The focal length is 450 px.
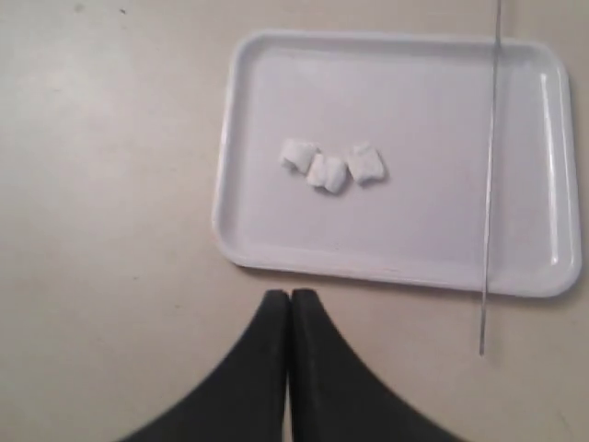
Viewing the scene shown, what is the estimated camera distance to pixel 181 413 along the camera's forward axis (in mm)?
65

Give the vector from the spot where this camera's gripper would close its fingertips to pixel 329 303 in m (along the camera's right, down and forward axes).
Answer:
(0.027, 0.040, 0.204)

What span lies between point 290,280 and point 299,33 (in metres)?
0.199

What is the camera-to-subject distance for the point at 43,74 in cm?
39.9

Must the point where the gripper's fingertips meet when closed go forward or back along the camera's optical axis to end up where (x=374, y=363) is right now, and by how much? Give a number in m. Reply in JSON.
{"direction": "forward", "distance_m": 0.191}

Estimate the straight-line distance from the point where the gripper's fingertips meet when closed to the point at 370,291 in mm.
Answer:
214

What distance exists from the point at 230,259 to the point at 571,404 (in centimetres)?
24.4

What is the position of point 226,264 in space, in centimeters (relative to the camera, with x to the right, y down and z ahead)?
(-4.9, 4.6, 33.8)

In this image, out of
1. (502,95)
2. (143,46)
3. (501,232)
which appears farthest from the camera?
(143,46)

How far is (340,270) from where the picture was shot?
0.323 metres

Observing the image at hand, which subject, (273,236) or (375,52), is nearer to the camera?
(273,236)

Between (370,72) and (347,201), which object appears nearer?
(347,201)

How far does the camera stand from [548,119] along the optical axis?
0.343 metres

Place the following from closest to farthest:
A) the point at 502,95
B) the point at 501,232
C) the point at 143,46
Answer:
the point at 501,232
the point at 502,95
the point at 143,46

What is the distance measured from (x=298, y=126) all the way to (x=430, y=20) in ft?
0.461

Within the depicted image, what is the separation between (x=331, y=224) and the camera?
0.338m

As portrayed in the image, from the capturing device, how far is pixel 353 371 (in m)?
0.079

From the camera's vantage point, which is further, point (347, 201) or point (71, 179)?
point (71, 179)

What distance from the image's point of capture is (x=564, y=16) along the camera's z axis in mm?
364

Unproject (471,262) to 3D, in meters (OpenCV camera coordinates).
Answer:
(0.126, 0.043, 0.322)

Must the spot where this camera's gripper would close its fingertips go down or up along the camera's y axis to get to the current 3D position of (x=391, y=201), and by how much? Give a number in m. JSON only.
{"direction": "up", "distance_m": 0.033}

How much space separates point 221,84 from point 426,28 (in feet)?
0.573

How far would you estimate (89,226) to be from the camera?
0.358m

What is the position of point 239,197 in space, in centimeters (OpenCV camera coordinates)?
(-4.1, -0.4, 35.0)

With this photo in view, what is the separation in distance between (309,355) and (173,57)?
0.358 metres

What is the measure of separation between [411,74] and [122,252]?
26.6 centimetres

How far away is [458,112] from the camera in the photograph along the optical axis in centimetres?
35.2
